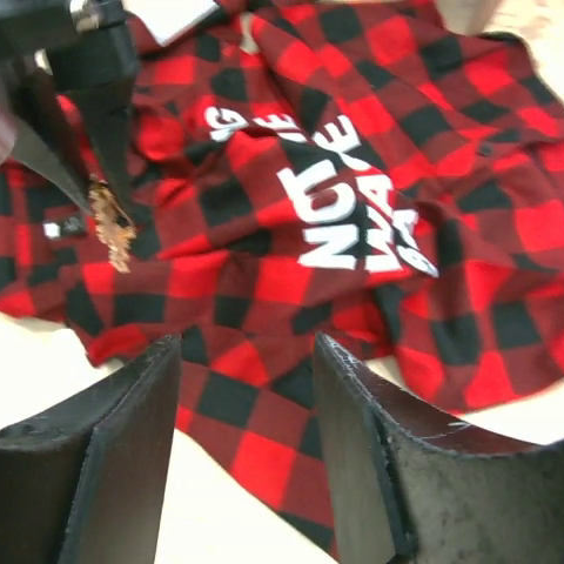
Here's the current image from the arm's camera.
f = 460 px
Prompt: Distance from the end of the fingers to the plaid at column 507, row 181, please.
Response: approx. 0.35m

